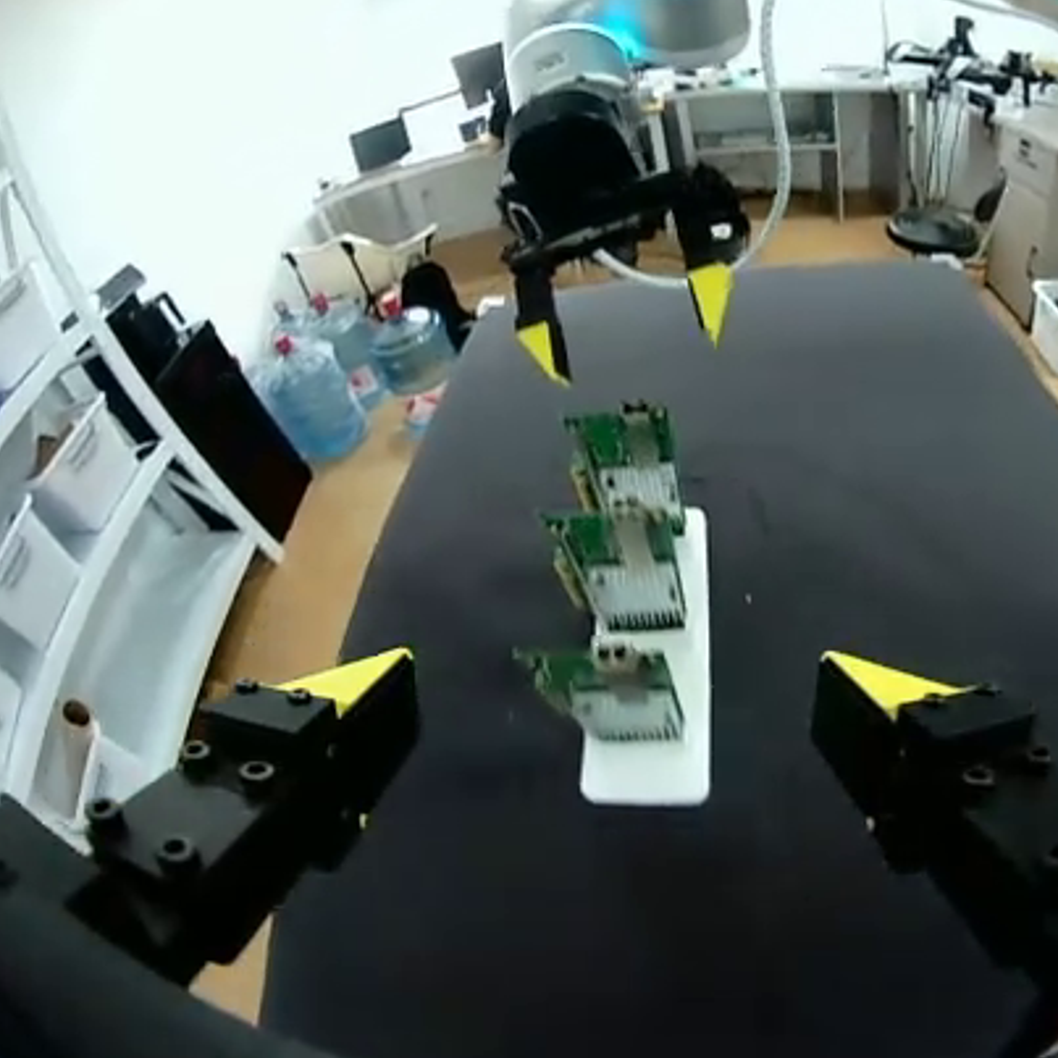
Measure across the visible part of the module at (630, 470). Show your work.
Physical span ≈ 6.5 cm
Edge pixels: (573, 479), (672, 465)
Span in pixels = √((672 - 573)² + (479 - 465)²) = 100 px
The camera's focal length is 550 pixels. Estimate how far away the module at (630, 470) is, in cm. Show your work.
Depth = focal length · physical span / span in pixels = 550 · 6.5 / 100 = 35.8 cm
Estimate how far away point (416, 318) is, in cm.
163.5
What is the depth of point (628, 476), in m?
0.355
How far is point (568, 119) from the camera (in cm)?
26.8
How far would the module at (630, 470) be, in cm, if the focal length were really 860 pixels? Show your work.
Depth = focal length · physical span / span in pixels = 860 · 6.5 / 100 = 55.9 cm
